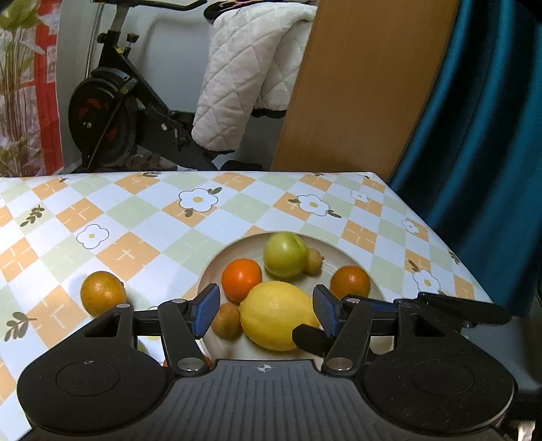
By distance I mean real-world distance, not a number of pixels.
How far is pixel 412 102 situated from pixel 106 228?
2.156ft

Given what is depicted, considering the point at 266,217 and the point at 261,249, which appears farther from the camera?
the point at 266,217

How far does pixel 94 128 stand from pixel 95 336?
1244mm

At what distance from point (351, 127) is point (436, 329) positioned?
57.6 cm

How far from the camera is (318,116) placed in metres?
0.547

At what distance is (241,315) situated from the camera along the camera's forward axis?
0.197 m

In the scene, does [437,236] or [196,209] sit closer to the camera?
[196,209]

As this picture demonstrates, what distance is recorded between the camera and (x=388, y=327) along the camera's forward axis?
3.64 inches

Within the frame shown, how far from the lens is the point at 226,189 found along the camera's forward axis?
0.389 meters

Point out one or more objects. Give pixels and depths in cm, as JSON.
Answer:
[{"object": "large yellow lemon", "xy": [276, 315], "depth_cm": 18.6}]

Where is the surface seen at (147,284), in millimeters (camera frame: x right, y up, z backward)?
(-119, -55, -233)

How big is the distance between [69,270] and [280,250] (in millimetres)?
233

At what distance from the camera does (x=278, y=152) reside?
2.054 ft

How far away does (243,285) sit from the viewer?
222 mm

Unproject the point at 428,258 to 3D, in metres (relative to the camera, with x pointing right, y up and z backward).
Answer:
(0.281, -0.049, -0.371)

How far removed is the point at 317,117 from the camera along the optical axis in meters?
0.550

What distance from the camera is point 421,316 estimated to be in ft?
0.266

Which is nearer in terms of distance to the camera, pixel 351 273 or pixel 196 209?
pixel 351 273
